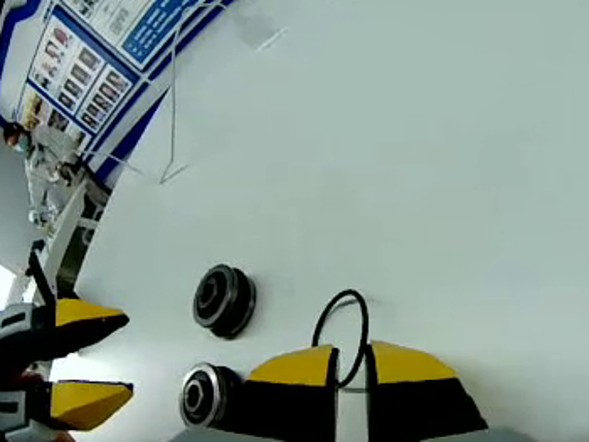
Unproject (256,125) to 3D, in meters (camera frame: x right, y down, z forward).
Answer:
(-0.040, -0.095, 0.349)

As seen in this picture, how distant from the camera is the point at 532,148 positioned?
12.6 centimetres

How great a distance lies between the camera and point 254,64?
48.1 cm

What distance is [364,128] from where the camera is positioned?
0.22 m

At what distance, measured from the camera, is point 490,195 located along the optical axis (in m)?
0.13

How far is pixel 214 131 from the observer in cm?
43.7

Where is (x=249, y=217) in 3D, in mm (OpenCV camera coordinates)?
(-33, -2, 264)

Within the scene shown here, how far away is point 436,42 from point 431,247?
6.11 inches

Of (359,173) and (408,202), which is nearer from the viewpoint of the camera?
(408,202)

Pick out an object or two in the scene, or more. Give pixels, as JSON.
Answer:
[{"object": "ring", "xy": [340, 323]}]

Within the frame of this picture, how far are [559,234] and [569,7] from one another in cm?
15.1

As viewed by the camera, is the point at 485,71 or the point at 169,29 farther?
the point at 169,29

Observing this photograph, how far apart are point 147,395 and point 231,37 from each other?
774 millimetres

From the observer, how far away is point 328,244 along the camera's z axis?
0.624 ft

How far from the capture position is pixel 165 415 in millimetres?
219

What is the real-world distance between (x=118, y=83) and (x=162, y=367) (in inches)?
120.85

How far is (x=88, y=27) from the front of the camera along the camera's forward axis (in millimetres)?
2185

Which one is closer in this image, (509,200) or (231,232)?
(509,200)
